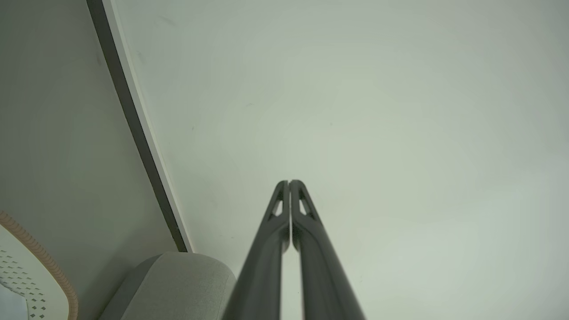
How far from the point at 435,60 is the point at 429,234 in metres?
0.645

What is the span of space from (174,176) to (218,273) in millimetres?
352

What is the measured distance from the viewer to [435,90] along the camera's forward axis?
0.557m

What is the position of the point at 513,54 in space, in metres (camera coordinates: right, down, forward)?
(0.561, -0.283, 0.496)

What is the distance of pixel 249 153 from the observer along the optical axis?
678 millimetres

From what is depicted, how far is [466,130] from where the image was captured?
607 millimetres

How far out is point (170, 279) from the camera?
0.584 meters

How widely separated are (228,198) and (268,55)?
486 mm

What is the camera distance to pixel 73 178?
1.546 feet

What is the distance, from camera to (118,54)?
527 millimetres

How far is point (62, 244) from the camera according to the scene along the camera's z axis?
1.464 feet

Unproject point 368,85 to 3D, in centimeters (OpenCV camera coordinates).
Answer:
(21.7, -22.1, 56.1)

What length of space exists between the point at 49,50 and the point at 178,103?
270 mm

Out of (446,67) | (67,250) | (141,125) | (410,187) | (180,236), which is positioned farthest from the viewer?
(180,236)

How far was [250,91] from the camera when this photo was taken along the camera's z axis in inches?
22.77

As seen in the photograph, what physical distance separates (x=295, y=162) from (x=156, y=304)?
0.532 m

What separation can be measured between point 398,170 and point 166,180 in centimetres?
77.1

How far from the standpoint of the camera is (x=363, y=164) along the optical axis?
0.687m

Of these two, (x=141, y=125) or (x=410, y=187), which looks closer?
(x=141, y=125)

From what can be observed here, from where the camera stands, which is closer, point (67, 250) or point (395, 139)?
point (67, 250)

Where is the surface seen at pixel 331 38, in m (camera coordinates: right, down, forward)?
(0.111, -0.313, 0.507)

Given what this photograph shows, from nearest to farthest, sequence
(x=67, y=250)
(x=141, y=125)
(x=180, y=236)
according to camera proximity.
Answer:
1. (x=67, y=250)
2. (x=141, y=125)
3. (x=180, y=236)

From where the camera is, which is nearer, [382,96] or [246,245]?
[382,96]
